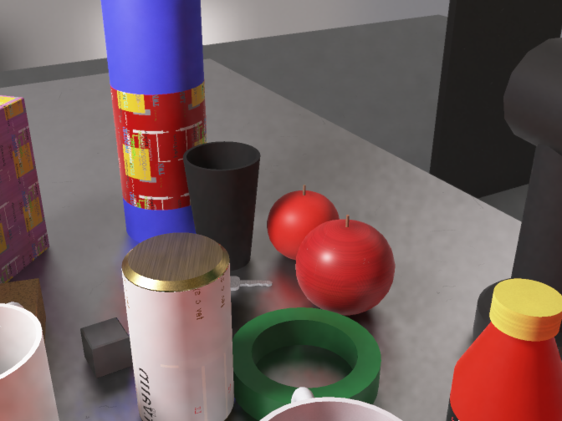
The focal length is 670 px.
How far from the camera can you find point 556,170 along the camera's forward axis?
443 mm

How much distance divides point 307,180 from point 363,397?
389 millimetres

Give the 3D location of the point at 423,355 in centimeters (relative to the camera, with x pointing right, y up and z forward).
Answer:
(10.9, -11.1, 51.8)

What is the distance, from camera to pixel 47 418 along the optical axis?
1.272 feet

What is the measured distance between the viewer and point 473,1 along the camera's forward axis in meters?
2.392

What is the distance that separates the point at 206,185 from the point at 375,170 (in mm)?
314

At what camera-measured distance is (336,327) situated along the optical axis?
50.8 cm

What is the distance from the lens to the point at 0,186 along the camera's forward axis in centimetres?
57.4

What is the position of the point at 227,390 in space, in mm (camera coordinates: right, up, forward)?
(-35, -119, 442)

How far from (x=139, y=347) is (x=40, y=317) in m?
0.143

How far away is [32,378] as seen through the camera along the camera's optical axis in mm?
367

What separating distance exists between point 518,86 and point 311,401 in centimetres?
25.3

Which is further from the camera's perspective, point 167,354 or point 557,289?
point 557,289

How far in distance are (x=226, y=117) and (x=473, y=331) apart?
22.74 inches

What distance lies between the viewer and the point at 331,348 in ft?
1.706

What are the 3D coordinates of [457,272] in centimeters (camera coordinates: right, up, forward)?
(16.2, -5.7, 62.4)

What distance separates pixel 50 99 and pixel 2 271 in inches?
21.93

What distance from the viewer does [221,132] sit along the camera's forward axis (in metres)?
0.949

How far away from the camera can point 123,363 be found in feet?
1.627
